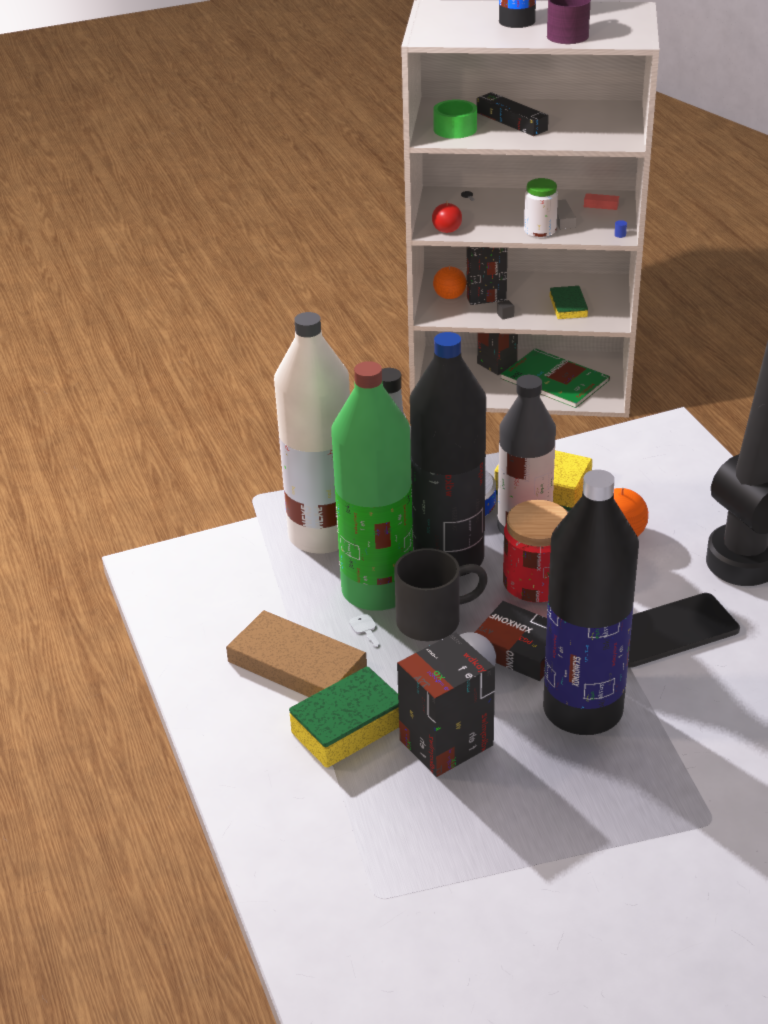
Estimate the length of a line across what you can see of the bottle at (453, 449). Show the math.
Physical span ≈ 8.6 cm
Opposite edges: (411, 449), (485, 449)
Apparent span = 485 − 411 = 74 px
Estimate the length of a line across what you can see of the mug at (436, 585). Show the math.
Physical span ≈ 10.5 cm
Opposite edges: (415, 638), (449, 554)
Apparent span = √((449 − 415)² + (638 − 554)²) = 91 px
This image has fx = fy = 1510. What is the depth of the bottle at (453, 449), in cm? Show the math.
Depth = focal length × physical span / apparent span = 1510 × 8.6 / 74 = 175.5 cm
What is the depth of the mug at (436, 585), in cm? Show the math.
Depth = focal length × physical span / apparent span = 1510 × 10.5 / 91 = 174.2 cm
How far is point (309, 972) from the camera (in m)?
1.402
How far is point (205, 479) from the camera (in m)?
3.399
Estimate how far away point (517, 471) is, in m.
1.827
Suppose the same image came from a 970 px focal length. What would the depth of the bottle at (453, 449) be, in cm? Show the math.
Depth = focal length × physical span / apparent span = 970 × 8.6 / 74 = 112.7 cm
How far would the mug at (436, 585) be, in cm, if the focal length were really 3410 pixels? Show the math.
Depth = focal length × physical span / apparent span = 3410 × 10.5 / 91 = 393.5 cm
